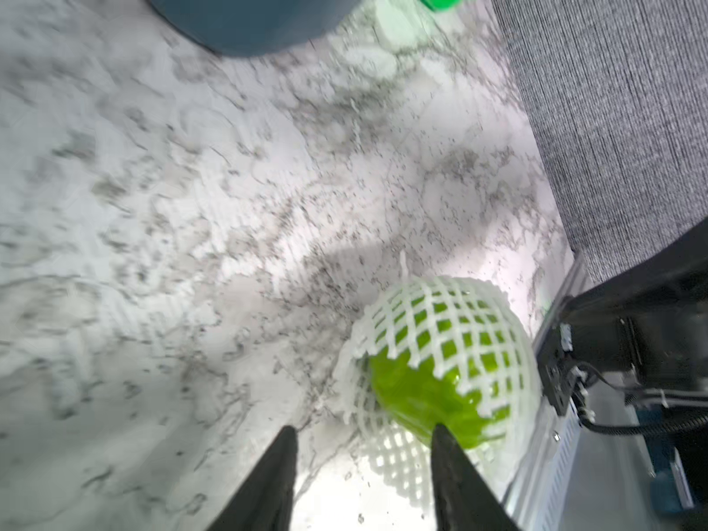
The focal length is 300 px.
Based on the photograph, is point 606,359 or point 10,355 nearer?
point 10,355

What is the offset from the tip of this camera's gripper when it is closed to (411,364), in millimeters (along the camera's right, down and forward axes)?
(19, -19, 10)

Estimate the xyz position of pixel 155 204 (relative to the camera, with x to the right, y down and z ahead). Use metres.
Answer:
(-0.076, -0.022, 0.114)

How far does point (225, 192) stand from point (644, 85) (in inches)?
26.19

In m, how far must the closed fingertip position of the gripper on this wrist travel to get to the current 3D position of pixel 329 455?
0.06

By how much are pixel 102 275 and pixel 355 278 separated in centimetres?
11.3

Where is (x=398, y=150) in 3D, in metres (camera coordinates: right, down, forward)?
(0.035, -0.084, 0.233)

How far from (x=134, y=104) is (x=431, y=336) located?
0.14 m

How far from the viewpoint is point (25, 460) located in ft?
0.26

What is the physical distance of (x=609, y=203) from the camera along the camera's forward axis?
1.753ft

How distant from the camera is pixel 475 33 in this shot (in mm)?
427

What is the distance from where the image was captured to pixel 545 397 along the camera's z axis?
1.050 feet

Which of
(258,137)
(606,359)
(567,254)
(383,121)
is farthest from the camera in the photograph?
(567,254)

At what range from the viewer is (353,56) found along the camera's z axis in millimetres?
220

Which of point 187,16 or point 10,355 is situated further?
point 187,16

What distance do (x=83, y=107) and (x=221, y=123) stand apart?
0.05 meters

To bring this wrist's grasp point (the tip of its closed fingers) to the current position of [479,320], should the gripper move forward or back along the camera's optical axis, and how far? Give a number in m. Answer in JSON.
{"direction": "forward", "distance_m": 0.022}

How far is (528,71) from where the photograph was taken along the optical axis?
56.1 centimetres

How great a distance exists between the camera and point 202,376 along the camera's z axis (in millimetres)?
112

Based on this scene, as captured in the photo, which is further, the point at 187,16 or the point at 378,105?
the point at 378,105

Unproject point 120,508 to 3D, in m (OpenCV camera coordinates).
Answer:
(-0.071, 0.069, 0.090)

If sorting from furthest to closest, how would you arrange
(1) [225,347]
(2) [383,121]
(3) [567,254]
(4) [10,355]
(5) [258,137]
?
(3) [567,254] > (2) [383,121] > (5) [258,137] > (1) [225,347] > (4) [10,355]

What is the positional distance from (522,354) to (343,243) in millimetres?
103

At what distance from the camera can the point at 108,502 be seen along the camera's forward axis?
8.9 cm

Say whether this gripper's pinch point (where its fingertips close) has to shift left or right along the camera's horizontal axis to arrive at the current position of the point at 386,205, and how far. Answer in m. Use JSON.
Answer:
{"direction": "right", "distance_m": 0.022}

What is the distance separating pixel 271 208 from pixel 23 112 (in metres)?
0.08

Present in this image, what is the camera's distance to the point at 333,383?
5.90 inches
